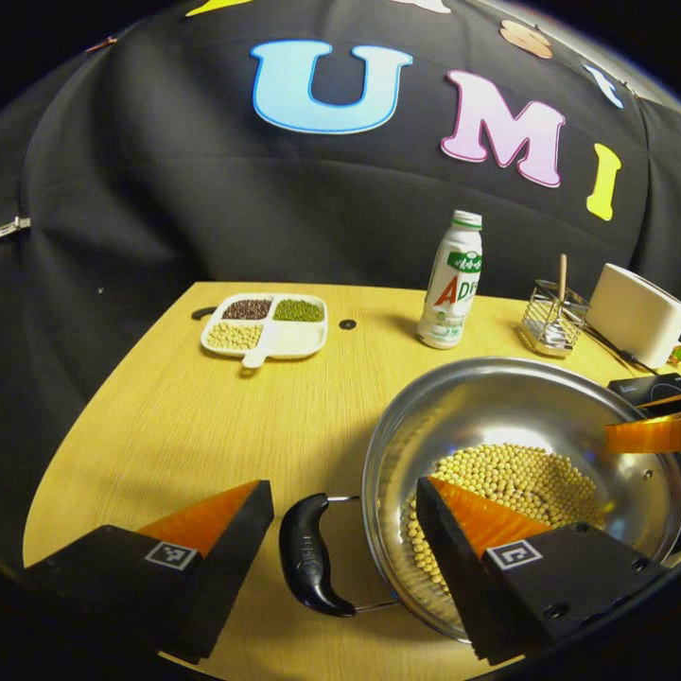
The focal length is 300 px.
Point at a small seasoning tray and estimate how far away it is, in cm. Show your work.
Location: (291, 339)
Opposite edges: (202, 331), (326, 331)
Size in the image = 326 − 202 = 124 px
Physical size ≈ 16.3 cm
Distance = focal length × physical size ÷ size in the image = 300 × 16.3 ÷ 124 = 39.4 cm
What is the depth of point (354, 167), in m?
0.506
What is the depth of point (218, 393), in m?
0.288
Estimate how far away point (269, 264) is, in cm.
58.0
